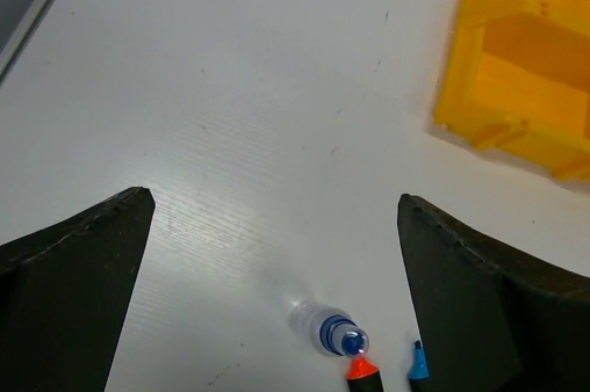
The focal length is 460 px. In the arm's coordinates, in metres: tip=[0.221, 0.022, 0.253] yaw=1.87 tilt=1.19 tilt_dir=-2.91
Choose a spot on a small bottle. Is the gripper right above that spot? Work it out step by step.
Small bottle: pixel (325, 325)
Going straight down, the gripper lands at: (231, 257)
Error right in the image ≈ 0.055 m
Error up in the image ≈ -0.047 m
Image right, in the arm's axes = (cos(yaw), sin(yaw)) = (cos(1.87), sin(1.87)) = (-0.295, 0.956)
Image up, in the arm's axes = (-sin(yaw), cos(yaw)) = (-0.956, -0.295)
Move = error right * image right + error up * image up = 0.055 * (-0.295, 0.956) + (-0.047) * (-0.956, -0.295) = (0.029, 0.066) m
Target = tip + move = (0.221, 0.022) + (0.029, 0.066) = (0.250, 0.088) m
Distance to move = sqrt(0.029^2 + 0.066^2) = 0.072 m
Lined up (within 0.02 m)? 0.072 >= 0.02, so no
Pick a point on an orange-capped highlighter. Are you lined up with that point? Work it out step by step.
Orange-capped highlighter: pixel (364, 375)
Going straight down, the gripper lands at: (231, 257)
Error right in the image ≈ 0.108 m
Error up in the image ≈ -0.090 m
Image right, in the arm's axes = (cos(yaw), sin(yaw)) = (cos(1.87), sin(1.87)) = (-0.295, 0.956)
Image up, in the arm's axes = (-sin(yaw), cos(yaw)) = (-0.956, -0.295)
Move = error right * image right + error up * image up = 0.108 * (-0.295, 0.956) + (-0.090) * (-0.956, -0.295) = (0.054, 0.130) m
Target = tip + move = (0.221, 0.022) + (0.054, 0.130) = (0.275, 0.152) m
Distance to move = sqrt(0.054^2 + 0.130^2) = 0.141 m
Lined up (within 0.02 m)? 0.141 >= 0.02, so no
